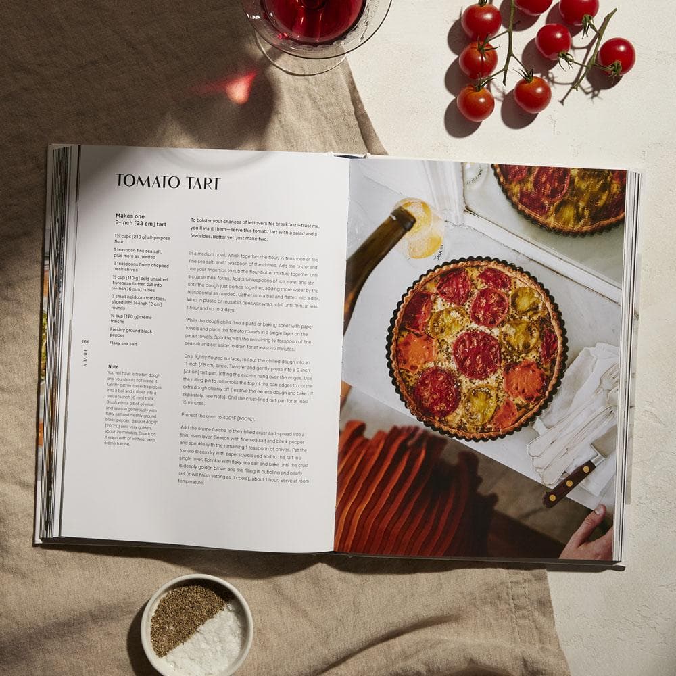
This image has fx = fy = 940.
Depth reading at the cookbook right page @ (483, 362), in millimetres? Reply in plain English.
I'd estimate 605 mm.

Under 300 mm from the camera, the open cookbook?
No.

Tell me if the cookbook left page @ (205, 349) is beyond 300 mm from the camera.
Yes.

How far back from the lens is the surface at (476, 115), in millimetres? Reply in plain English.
Somewhere near 600 mm.

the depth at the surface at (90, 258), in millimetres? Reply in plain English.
603 mm or so.

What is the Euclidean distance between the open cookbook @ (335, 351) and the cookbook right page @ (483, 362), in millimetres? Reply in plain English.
They're about 96 mm apart.

